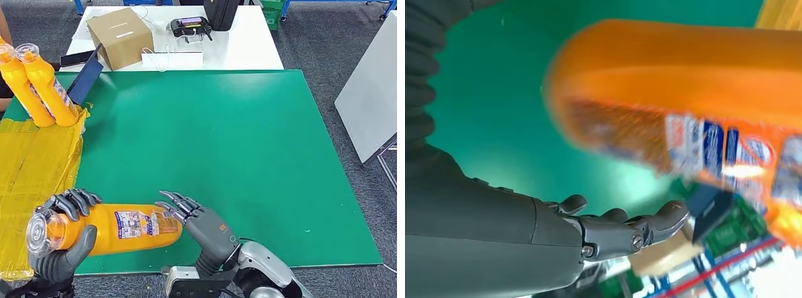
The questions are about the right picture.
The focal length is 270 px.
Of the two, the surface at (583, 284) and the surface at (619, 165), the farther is the surface at (583, 284).
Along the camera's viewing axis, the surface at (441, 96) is 336 millimetres out.
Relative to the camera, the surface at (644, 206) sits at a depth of 811 millimetres.
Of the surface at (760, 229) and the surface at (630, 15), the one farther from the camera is the surface at (760, 229).
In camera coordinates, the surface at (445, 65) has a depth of 310 millimetres.
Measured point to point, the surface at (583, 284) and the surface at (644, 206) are 464 millimetres apart.
